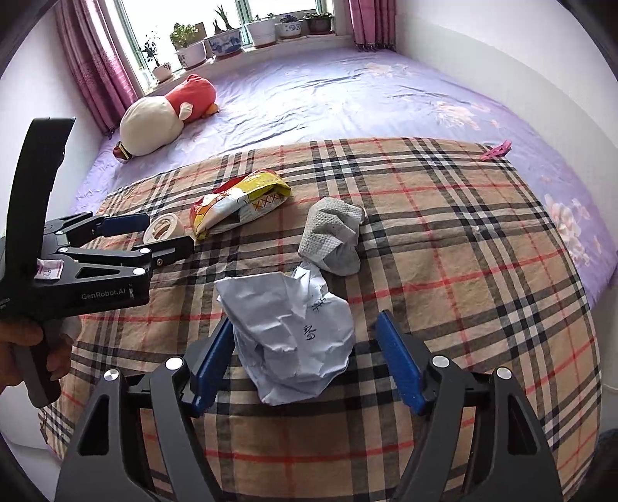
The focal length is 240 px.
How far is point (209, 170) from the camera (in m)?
0.242
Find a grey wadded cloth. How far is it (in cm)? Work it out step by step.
Location: (334, 235)
Opposite edges: (304, 228), (357, 242)
Span in pixels = √((357 − 304)² + (242 − 228)²) = 55 px
Actual span ≈ 3.3 cm
Distance = focal length × actual span ÷ span in pixels = 240 × 3.3 ÷ 55 = 14.4 cm
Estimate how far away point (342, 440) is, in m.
0.090
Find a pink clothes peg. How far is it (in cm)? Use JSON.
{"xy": [496, 151], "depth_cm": 20.5}
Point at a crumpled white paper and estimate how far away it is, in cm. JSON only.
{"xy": [294, 331], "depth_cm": 9.3}
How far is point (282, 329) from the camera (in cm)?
9.1
